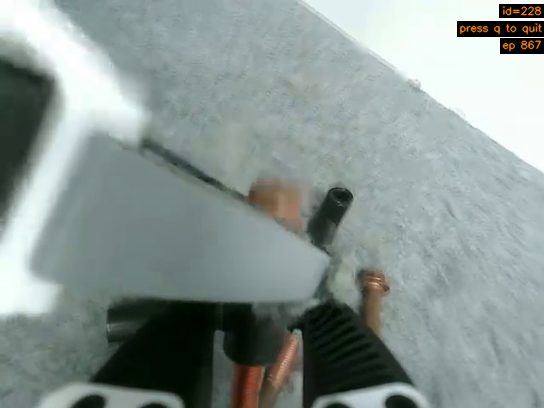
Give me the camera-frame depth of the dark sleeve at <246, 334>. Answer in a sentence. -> The dark sleeve at <246, 334> is at a depth of 10.3 cm.
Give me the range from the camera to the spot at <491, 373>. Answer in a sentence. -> The spot at <491, 373> sits 22.2 cm from the camera.
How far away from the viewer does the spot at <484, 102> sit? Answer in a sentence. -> The range from the camera to the spot at <484, 102> is 41.7 cm.
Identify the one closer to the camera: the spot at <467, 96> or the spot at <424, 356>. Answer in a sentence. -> Of the spot at <467, 96> and the spot at <424, 356>, the one in front from the camera's view is the spot at <424, 356>.
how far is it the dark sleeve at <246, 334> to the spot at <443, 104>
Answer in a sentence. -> Between the dark sleeve at <246, 334> and the spot at <443, 104>, the distance is 42.0 cm.
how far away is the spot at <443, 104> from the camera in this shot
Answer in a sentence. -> The camera depth at the spot at <443, 104> is 44.4 cm.
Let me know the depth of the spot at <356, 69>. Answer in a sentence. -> The range from the camera to the spot at <356, 69> is 44.4 cm.
